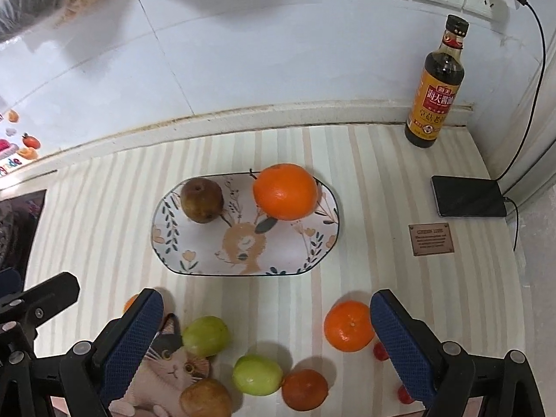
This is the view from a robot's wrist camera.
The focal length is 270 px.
If I drew a straight line from the brown card located at column 430, row 238 to the sauce bottle located at column 444, row 72, how long would it be in m? Answer in a sentence.
Answer: The 3D distance between the brown card located at column 430, row 238 and the sauce bottle located at column 444, row 72 comes to 0.242 m.
Determine whether the large orange located at column 285, row 191 is narrower than 0.03 m. (Y/N)
Answer: N
Camera-wise, the brown card located at column 430, row 238 or the sauce bottle located at column 444, row 72, which is closer? Answer in a sentence.
Answer: Between the brown card located at column 430, row 238 and the sauce bottle located at column 444, row 72, the lens is nearest to the sauce bottle.
Depth to the green apple located at column 256, row 375, please. Answer in m. Answer in a sentence.
Answer: The estimated depth of the green apple located at column 256, row 375 from the camera is 0.262 m.
